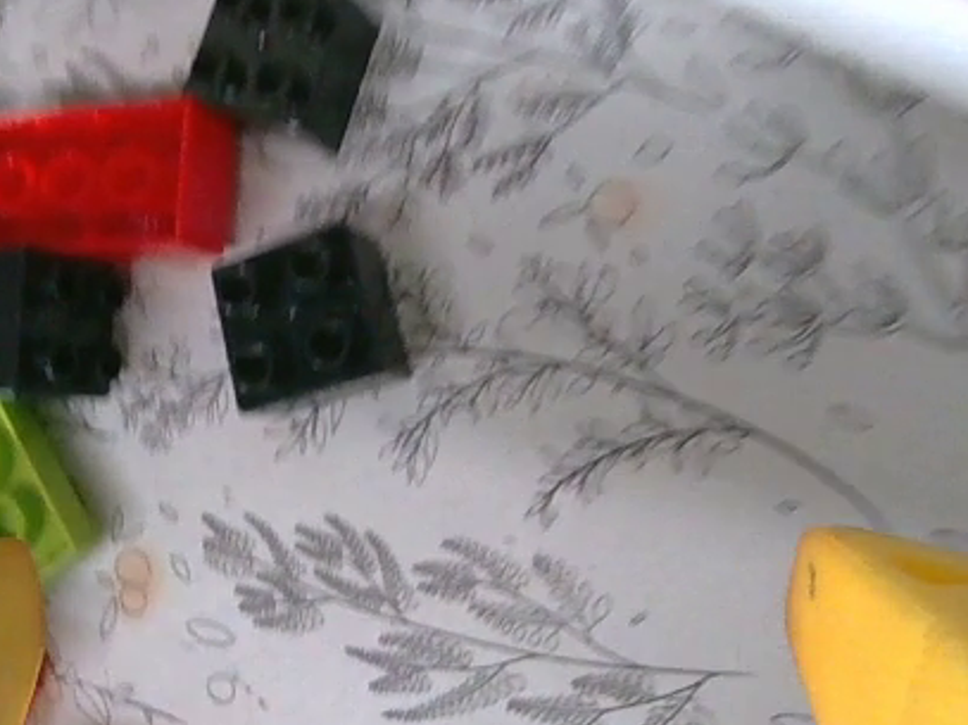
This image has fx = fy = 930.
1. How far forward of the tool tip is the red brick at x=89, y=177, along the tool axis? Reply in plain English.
For the fingertips to be even with the red brick at x=89, y=177, the arm must advance 120 millimeters.
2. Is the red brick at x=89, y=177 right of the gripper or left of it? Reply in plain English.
To line up with the red brick at x=89, y=177, the gripper must shift left.
